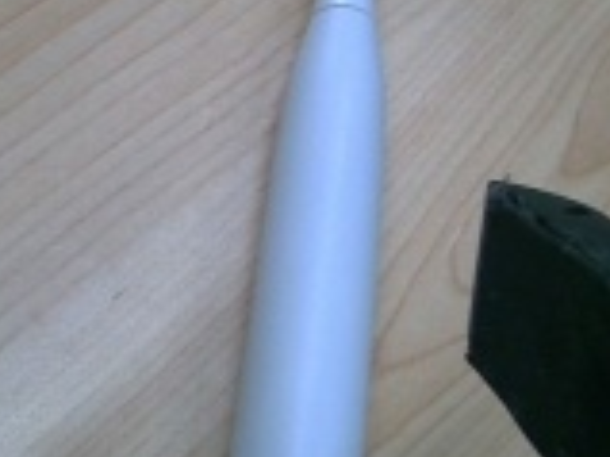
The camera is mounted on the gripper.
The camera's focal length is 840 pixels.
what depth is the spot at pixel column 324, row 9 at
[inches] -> 7.9
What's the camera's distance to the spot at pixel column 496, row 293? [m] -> 0.103
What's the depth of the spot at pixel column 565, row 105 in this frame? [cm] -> 22.3
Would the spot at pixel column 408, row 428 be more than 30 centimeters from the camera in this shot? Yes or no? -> No.
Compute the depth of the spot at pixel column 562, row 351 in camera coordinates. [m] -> 0.092
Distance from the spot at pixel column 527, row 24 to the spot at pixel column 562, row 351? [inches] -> 6.2
